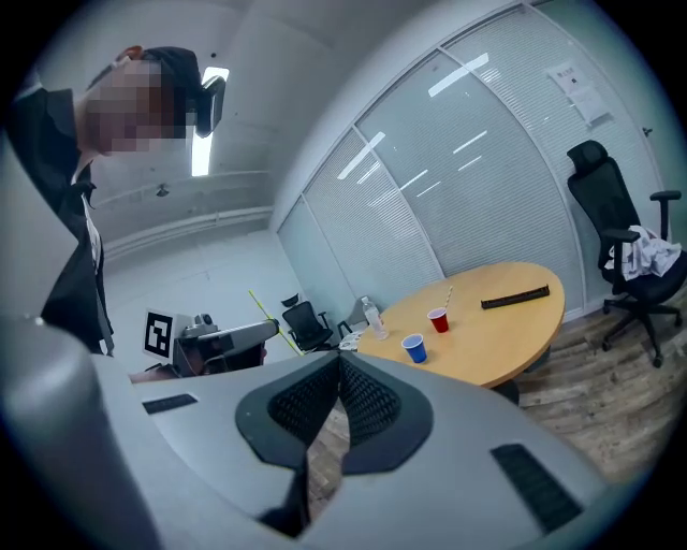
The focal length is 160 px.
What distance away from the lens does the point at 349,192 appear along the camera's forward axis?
5.319 feet

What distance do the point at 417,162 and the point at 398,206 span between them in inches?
15.77

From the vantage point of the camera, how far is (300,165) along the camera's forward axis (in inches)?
76.55

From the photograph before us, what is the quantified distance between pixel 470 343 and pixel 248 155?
139.45 inches

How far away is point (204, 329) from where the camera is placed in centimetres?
19.3

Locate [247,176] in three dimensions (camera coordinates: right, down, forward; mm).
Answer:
(-1732, -1723, 2420)

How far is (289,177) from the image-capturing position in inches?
84.88

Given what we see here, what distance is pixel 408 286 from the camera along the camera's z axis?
1.536m

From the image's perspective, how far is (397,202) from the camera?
1.329 meters

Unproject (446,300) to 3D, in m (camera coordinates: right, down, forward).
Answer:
(0.559, 0.153, 0.794)

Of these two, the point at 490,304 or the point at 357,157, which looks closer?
the point at 490,304

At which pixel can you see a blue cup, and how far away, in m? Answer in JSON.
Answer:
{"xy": [413, 349], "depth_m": 0.455}

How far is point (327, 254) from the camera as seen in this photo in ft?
7.074

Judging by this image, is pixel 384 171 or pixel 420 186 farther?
pixel 384 171

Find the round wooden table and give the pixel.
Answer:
[506,339]

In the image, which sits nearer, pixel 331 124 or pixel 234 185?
pixel 331 124

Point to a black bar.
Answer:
(515,298)

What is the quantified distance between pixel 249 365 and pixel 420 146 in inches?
62.29

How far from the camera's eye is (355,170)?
1474 mm

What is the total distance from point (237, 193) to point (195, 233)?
1.046 m

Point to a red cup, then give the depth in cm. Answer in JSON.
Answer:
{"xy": [438, 319], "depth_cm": 54.4}

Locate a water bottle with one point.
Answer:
(373, 315)
